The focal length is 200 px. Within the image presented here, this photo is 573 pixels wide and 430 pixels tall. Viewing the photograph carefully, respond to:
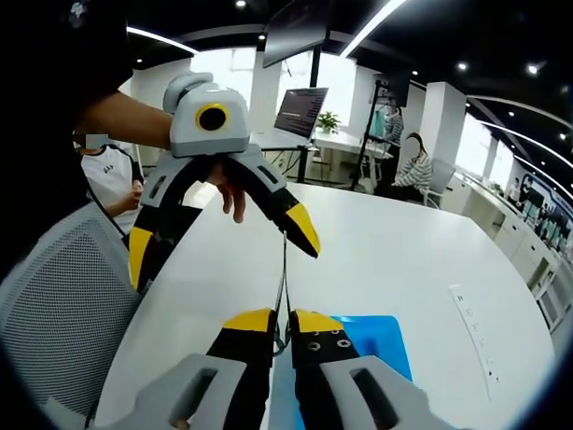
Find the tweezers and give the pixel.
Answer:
(284, 273)

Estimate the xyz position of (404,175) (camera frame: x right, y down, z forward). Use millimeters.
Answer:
(1254, -426, 1802)

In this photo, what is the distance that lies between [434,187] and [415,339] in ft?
6.806

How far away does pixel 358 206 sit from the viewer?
588 millimetres

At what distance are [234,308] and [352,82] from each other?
14.867ft

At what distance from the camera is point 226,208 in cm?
25.1

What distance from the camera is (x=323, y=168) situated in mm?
3122

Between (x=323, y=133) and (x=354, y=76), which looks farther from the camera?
(x=354, y=76)

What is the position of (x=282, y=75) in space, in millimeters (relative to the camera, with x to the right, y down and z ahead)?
(-80, -2879, 3309)

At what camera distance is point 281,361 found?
0.612 ft

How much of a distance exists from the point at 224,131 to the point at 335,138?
238.4 cm

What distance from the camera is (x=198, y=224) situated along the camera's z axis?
40.7 cm

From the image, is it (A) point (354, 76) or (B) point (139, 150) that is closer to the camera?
(B) point (139, 150)

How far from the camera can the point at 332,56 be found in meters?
3.103

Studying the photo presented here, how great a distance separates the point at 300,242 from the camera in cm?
17.2

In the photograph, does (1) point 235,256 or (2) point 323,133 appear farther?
(2) point 323,133

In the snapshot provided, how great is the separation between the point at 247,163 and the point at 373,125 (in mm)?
1806

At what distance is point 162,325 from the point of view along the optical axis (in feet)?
0.635
